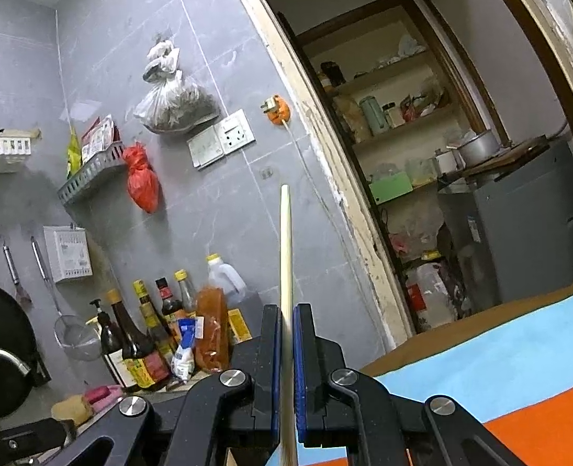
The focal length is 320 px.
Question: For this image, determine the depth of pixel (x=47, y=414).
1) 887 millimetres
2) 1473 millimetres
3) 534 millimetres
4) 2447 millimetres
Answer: 3)

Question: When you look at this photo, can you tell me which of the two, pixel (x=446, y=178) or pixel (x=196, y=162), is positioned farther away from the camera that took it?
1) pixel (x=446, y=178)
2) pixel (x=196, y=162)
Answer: 1)

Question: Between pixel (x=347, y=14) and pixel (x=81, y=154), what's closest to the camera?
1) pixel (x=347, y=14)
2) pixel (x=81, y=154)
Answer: 2)

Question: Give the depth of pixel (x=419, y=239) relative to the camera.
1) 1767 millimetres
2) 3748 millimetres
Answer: 1)

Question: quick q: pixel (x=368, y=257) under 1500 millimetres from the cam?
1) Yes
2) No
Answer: 1)

